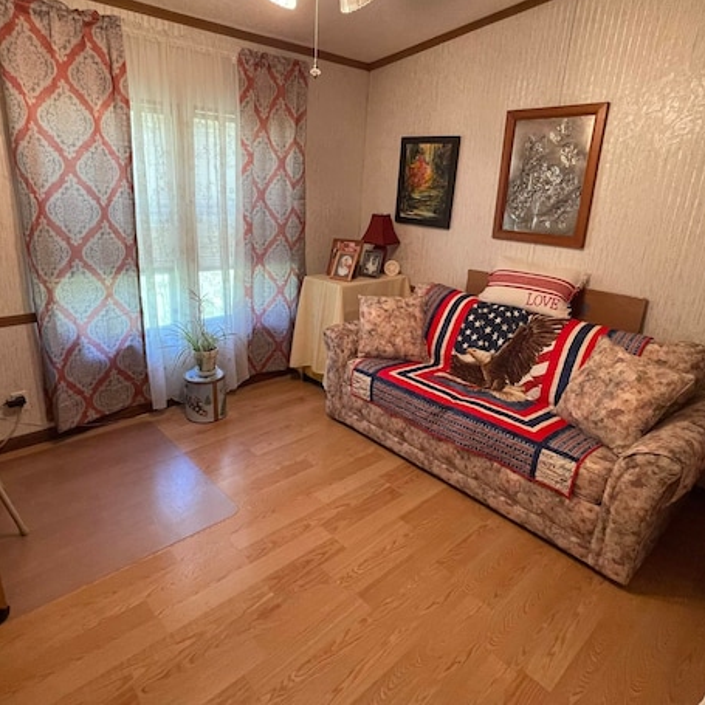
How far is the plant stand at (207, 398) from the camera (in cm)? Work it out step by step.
Endpoints: (195, 367), (196, 423)
Actual size: about 35.3 cm
Size in pixels = sqrt((196 - 195)^2 + (423 - 367)^2) = 56 px
Focal length: about 460 px
Depth = focal length * actual size / size in pixels = 460 * 35.3 / 56 = 290.0 cm
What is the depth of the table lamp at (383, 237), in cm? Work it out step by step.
Endpoints: (370, 219), (400, 244)
Actual size: about 30.1 cm
Size in pixels = sqrt((400 - 370)^2 + (244 - 219)^2) = 39 px
Depth = focal length * actual size / size in pixels = 460 * 30.1 / 39 = 355.0 cm
